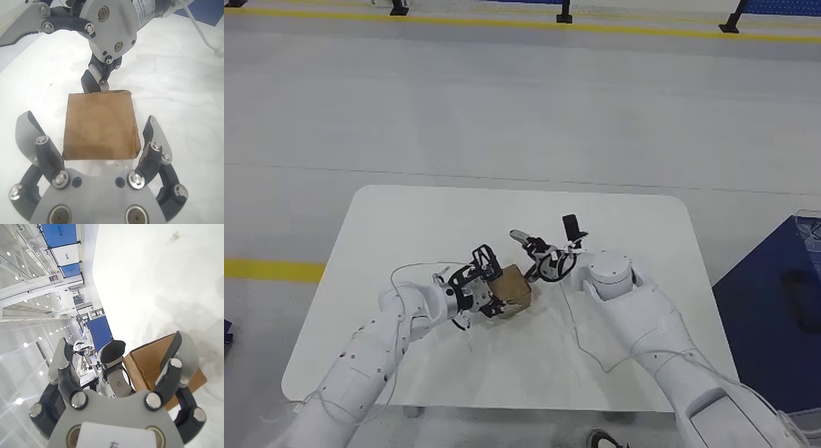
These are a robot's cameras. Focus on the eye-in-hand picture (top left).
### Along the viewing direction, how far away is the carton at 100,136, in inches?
I'd estimate 4.3 in.

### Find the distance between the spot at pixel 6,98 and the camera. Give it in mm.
It's about 220 mm away.

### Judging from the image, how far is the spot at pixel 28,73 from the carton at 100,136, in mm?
The distance is about 295 mm.

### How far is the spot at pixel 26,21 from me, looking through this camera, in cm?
Roughly 6.6 cm.

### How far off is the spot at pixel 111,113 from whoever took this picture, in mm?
121 mm from the camera.

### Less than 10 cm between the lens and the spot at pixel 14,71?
Nope.

